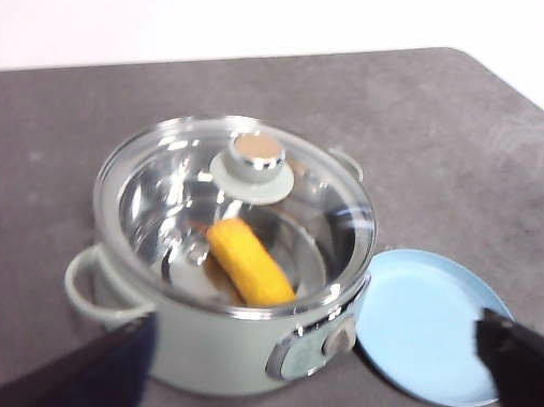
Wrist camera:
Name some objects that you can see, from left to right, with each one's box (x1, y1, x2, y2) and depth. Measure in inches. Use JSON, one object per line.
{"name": "white electric pot", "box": [64, 117, 376, 395], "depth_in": 18.7}
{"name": "glass pot lid", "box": [94, 117, 376, 318], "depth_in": 18.8}
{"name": "yellow corn cob", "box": [207, 218, 295, 306], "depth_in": 17.3}
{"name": "light blue plate", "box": [357, 250, 512, 407], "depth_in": 21.9}

